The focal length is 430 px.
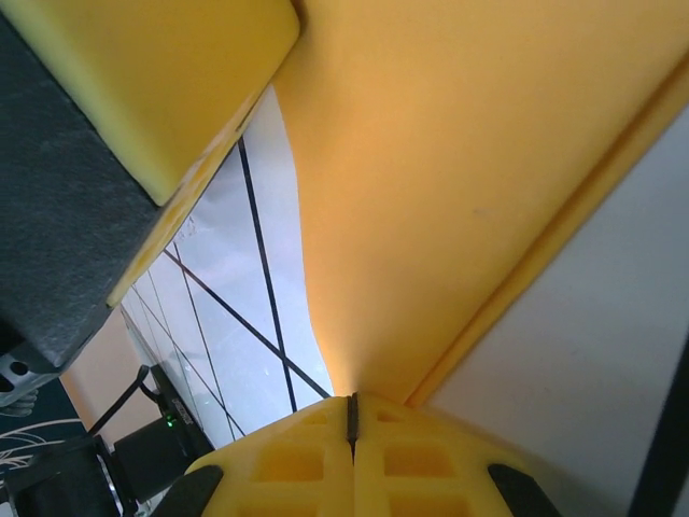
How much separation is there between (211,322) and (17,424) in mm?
617

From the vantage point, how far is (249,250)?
13.2 cm

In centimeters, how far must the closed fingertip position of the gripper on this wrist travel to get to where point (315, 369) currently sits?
3.3

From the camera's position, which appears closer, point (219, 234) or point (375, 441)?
point (375, 441)

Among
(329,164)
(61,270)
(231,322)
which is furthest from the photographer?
(231,322)

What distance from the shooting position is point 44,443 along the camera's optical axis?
2.111 ft

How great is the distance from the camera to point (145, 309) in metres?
0.401

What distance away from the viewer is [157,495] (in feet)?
1.287

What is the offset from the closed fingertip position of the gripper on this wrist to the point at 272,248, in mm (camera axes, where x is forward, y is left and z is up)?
(25, 22, 39)

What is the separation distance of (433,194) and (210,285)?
14.1 centimetres

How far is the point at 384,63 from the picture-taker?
0.062 meters

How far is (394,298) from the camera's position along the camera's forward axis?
8.0 centimetres

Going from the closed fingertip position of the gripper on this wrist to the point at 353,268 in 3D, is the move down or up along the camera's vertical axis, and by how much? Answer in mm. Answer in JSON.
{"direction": "up", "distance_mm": 33}

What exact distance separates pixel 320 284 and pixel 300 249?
10mm

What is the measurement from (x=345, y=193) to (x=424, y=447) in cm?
4.7

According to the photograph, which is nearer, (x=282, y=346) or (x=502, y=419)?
(x=502, y=419)

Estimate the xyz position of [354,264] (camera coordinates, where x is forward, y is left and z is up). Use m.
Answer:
(0.087, -0.002, 0.000)

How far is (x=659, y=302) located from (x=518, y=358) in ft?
0.071

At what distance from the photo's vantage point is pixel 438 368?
3.09 inches

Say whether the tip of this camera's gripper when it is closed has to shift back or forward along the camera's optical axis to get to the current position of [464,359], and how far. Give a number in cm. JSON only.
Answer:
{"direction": "back", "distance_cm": 2.1}

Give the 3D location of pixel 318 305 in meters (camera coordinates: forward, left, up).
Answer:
(0.106, 0.006, -0.010)

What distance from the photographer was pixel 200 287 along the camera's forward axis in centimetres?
19.9

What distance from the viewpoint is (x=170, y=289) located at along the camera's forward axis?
26.0cm

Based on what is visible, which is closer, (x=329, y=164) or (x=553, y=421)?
(x=553, y=421)

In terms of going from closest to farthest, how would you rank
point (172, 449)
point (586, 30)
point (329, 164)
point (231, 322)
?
point (586, 30) → point (329, 164) → point (231, 322) → point (172, 449)

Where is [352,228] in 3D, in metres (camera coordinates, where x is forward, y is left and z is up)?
(0.084, -0.002, 0.007)

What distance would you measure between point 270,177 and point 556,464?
0.268 ft
